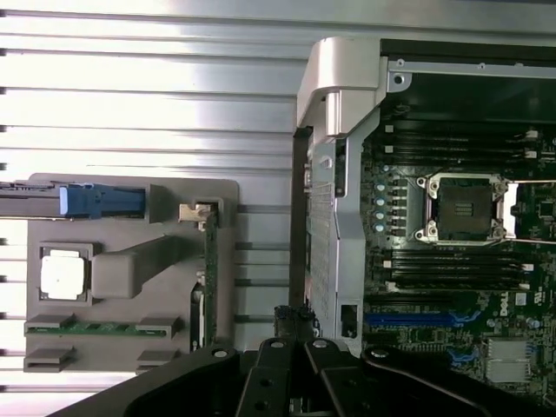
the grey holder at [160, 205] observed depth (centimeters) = 35
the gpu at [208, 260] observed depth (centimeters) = 30
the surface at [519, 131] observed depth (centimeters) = 35
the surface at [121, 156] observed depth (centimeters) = 36
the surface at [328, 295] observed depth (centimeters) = 22
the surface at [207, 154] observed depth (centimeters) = 37
